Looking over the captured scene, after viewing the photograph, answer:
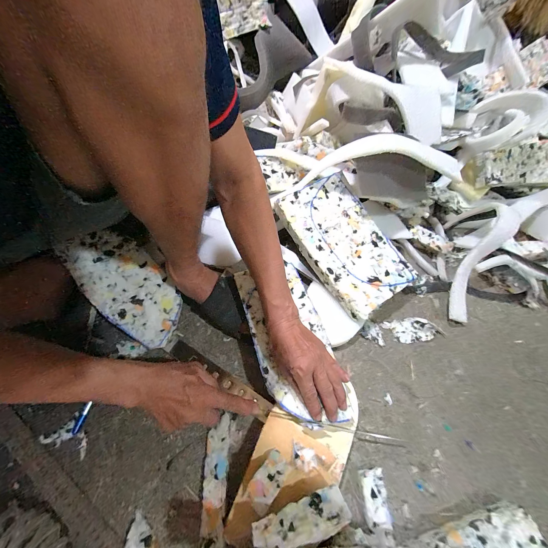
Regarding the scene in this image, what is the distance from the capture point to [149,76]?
126mm

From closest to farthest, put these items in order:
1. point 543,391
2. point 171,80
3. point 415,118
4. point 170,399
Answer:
point 171,80 → point 170,399 → point 543,391 → point 415,118

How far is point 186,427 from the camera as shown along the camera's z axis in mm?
367

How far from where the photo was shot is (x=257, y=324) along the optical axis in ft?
1.309

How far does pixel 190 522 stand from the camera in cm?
30.4

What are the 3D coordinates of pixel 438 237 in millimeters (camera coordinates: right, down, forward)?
(385, -85, 540)

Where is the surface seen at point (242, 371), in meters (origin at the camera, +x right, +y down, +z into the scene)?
(-0.057, 0.174, 0.411)

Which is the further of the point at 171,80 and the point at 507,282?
the point at 507,282

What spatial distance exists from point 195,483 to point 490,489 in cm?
41.9

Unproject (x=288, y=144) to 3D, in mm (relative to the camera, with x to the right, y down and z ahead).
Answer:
(35, -314, 560)

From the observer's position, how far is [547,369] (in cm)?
42.2

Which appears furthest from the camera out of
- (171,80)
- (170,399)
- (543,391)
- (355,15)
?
(355,15)

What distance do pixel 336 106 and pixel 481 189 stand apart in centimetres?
41.7

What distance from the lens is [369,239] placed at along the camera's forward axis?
484 mm

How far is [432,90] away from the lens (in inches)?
19.28

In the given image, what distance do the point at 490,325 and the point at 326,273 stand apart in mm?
359

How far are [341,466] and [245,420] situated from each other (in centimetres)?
15.1

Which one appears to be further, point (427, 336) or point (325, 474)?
point (427, 336)

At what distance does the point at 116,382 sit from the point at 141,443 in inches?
5.95

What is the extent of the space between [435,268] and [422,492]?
1.358 ft

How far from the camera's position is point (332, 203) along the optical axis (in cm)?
48.7

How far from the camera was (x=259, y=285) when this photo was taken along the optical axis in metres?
0.348

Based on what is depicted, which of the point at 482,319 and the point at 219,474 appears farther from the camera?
the point at 482,319
